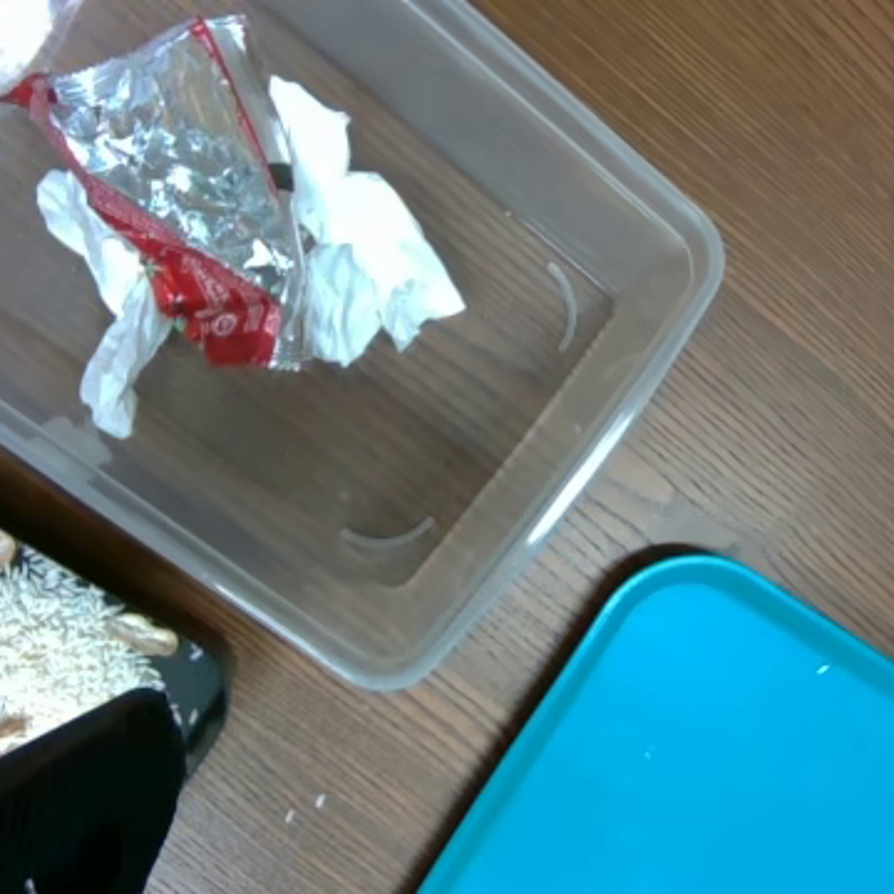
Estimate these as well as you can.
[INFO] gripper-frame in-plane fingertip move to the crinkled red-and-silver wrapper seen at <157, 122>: 13.8 centimetres left; 5.2 centimetres up.
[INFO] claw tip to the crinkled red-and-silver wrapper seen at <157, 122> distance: 26.5 centimetres.
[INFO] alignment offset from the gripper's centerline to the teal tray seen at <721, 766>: 7.0 centimetres right; 21.8 centimetres down.
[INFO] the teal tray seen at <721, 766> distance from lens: 36.5 centimetres.
